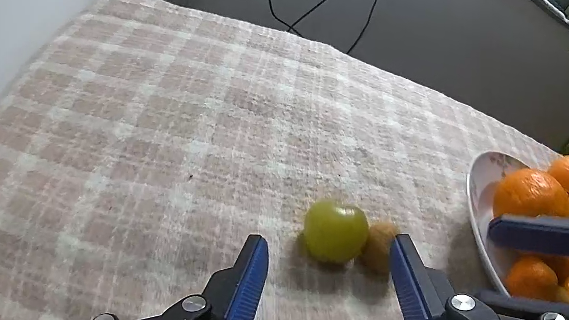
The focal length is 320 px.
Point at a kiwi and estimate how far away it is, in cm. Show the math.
Position in the image: (380, 246)
Opposite edges: (372, 272), (383, 222)
Size in pixels = √((383 − 372)² + (272 − 222)²) = 51 px
Real size ≈ 2.8 cm
Distance from the camera = focal length × real size ÷ size in pixels = 320 × 2.8 ÷ 51 = 17.6 cm
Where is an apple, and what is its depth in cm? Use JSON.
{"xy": [336, 231], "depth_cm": 15.2}
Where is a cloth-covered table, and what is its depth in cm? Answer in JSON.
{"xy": [156, 137], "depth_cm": 16.4}
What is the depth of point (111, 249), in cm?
11.5
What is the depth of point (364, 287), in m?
0.161
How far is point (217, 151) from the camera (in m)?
0.177
